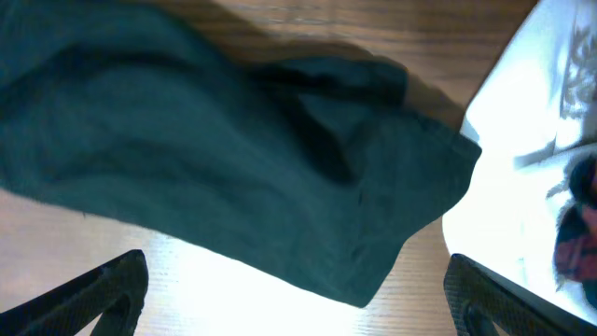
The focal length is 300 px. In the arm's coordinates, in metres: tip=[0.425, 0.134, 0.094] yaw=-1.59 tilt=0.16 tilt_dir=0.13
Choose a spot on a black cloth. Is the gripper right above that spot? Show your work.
Black cloth: pixel (272, 161)
Where the gripper would land: (299, 198)
Gap right in the picture ≈ -0.013 m
Gap up in the picture ≈ 0.020 m
Picture right, in the arm's axes = (cos(yaw), sin(yaw)) = (cos(-1.59), sin(-1.59)) = (-0.019, -1.000)
Picture up, in the arm's axes = (-sin(yaw), cos(yaw)) = (1.000, -0.019)
Move = gap right × picture right + gap up × picture up = -0.013 × (-0.019, -1.000) + 0.020 × (1.000, -0.019) = (0.020, 0.013) m
Target = tip + move = (0.425, 0.134) + (0.020, 0.013) = (0.445, 0.147) m
Distance to move = √(0.020² + 0.013²) = 0.024 m
Lined up (within 0.02 m)? 0.024 ≥ 0.02, so no
